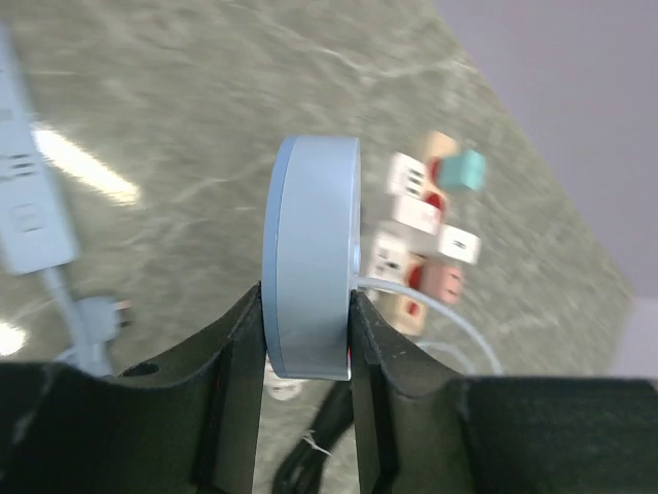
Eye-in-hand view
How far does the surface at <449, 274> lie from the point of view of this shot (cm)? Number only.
44.6
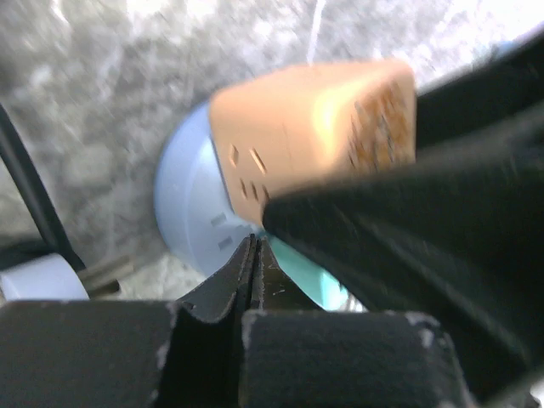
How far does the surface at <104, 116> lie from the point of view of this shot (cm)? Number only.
13.2
